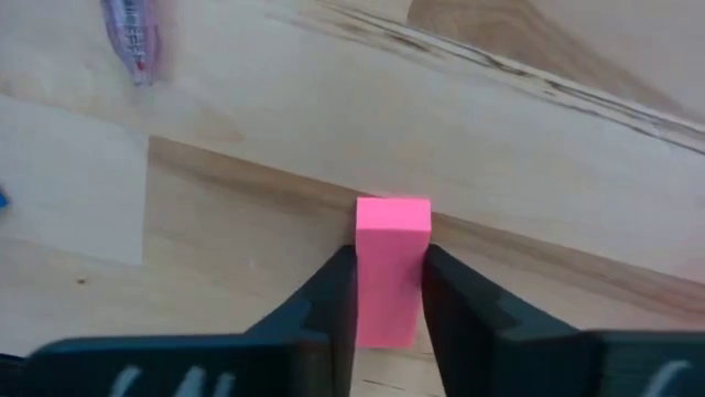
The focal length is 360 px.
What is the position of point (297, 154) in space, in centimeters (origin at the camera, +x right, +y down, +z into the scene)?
(-1.5, -1.1, 8.6)

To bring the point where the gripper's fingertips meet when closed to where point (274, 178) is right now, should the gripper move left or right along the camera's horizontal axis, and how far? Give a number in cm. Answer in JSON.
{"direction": "left", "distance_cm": 3.2}

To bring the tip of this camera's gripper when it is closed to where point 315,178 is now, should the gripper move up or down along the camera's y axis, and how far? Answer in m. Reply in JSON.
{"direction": "up", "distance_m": 0.024}

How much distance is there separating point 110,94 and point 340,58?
0.171 feet

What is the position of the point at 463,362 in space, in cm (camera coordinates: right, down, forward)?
(2.2, 3.4, 7.4)

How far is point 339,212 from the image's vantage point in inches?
3.66

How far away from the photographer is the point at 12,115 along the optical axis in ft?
0.261

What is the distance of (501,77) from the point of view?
0.267 feet

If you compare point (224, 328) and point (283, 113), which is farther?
point (224, 328)

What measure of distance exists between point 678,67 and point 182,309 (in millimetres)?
142

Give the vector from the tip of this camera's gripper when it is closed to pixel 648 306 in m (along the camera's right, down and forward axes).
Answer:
(0.080, 0.015, 0.002)

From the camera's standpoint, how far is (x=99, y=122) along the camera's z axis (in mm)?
81

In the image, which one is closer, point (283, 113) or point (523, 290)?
point (283, 113)

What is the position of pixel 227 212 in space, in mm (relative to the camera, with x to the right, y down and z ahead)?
(-34, 3, 91)

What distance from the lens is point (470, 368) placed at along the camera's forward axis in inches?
2.77

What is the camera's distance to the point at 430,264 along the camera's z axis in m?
0.093

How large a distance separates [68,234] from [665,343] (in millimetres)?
121

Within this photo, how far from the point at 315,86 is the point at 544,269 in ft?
0.270

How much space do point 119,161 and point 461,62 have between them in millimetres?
84

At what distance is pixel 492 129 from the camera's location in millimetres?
86

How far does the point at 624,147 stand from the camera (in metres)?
0.090

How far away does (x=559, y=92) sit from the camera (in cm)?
8.3

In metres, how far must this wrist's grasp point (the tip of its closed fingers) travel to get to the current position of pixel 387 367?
0.035

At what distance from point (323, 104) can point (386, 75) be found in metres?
0.016

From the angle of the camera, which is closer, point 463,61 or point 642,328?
point 463,61
